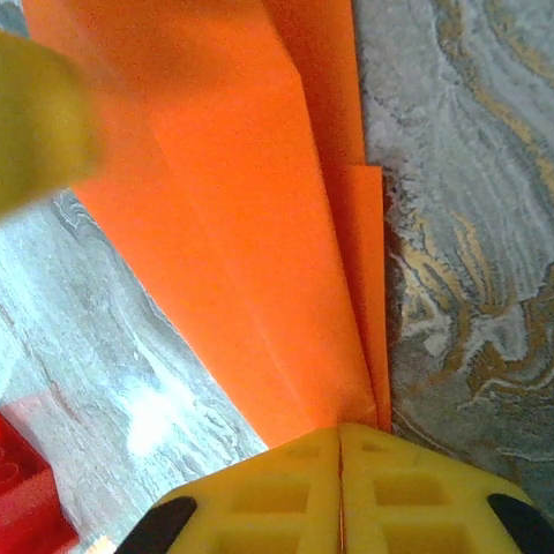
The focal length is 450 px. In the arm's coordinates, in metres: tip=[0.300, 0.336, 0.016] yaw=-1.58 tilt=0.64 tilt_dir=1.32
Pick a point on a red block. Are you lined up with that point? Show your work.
Red block: at (15, 513)
Going straight down, the gripper lands at: (347, 444)
Gap right in the image ~ -0.189 m
Gap up in the image ~ -0.112 m
Image right, in the arm's axes = (cos(yaw), sin(yaw)) = (cos(-1.58), sin(-1.58)) = (-0.009, -1.000)
Image up, in the arm's axes = (-sin(yaw), cos(yaw)) = (1.000, -0.009)
Move = gap right * image right + gap up * image up = -0.189 * (-0.009, -1.000) + (-0.112) * (1.000, -0.009) = (-0.110, 0.190) m
Target = tip + move = (0.300, 0.336) + (-0.110, 0.190) = (0.190, 0.526) m
Length of the move = sqrt((-0.110)**2 + 0.190**2) = 0.220 m
Lined up (within 0.02 m)? 0.220 >= 0.02, so no
